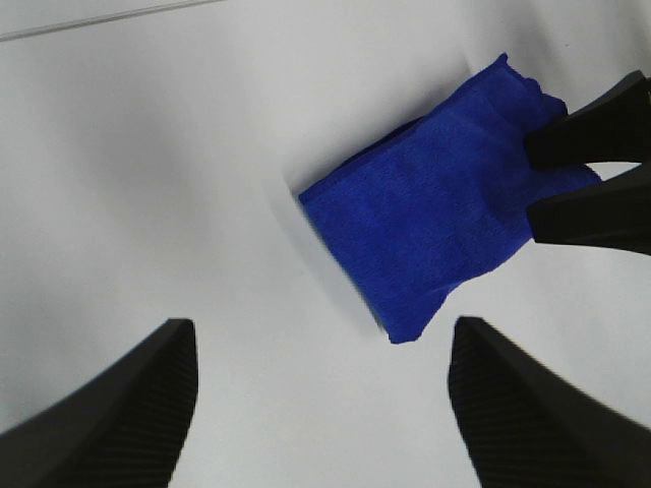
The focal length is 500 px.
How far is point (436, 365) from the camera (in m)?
0.321
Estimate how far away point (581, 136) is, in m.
0.293
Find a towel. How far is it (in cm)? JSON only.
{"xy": [437, 234], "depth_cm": 30.0}
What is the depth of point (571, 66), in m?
0.394
